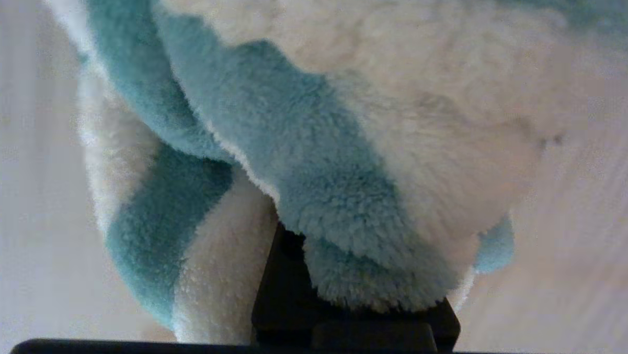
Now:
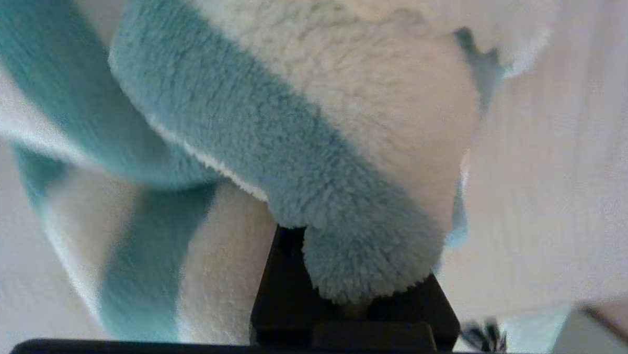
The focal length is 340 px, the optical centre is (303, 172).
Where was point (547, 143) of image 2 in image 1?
out of view
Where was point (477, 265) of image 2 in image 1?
out of view
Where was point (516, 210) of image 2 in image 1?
out of view
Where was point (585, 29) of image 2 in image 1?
out of view
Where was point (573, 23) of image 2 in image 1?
out of view
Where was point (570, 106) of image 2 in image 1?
out of view
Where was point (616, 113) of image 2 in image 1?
out of view
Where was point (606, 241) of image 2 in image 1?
out of view
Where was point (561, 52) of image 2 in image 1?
out of view
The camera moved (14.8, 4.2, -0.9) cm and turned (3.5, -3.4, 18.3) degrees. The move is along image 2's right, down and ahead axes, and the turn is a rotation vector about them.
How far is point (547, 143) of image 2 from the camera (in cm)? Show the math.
Match in image 1: out of view, so can't triangulate
Estimated depth ≈ 16.9 cm
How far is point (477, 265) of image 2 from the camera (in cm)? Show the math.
Match in image 1: out of view, so can't triangulate
Estimated depth ≈ 18.6 cm
